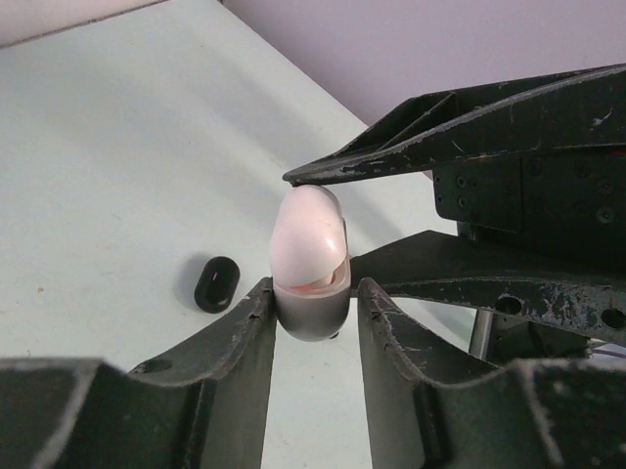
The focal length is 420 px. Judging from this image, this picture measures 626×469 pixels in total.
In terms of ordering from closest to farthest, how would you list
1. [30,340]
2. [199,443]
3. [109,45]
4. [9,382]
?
[9,382]
[199,443]
[30,340]
[109,45]

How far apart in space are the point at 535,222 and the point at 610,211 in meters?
0.028

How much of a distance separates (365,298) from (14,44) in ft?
1.928

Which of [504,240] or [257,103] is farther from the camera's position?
[257,103]

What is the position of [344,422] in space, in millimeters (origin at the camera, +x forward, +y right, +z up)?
(451, 34, -203)

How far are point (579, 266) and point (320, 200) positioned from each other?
0.321 feet

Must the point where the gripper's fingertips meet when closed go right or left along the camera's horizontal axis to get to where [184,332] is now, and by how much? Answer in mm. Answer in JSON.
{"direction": "left", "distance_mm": 129}

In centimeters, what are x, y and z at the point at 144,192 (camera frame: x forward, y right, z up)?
(48.1, -19.1, 4.7)

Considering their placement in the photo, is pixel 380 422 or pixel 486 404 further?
pixel 380 422

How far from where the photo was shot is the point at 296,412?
16.99 inches

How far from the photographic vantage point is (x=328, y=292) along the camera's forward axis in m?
0.126

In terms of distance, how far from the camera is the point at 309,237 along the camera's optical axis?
127mm

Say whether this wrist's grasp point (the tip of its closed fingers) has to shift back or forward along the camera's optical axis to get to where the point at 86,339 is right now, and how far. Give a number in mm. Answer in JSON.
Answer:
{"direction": "forward", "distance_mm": 225}

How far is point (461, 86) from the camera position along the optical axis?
2.377 ft

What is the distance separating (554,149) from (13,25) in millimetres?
593

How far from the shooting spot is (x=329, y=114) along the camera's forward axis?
2.453 feet

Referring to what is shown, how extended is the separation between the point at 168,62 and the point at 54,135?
0.220 meters

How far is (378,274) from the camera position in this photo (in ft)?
0.570

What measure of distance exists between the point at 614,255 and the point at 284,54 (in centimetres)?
78.6

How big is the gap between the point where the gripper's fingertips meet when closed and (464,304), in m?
0.059

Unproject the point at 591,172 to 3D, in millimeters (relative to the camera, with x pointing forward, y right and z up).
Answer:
(139, 94, 21)

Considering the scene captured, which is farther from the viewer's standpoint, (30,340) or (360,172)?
(30,340)

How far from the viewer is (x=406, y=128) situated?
19.0 centimetres

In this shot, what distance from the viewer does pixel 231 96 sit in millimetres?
642

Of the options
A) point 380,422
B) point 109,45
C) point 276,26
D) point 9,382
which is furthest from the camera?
point 276,26

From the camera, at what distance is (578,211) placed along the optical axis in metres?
0.147

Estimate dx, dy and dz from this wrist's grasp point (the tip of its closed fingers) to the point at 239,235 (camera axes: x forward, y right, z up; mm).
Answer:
(364, -91, 18)
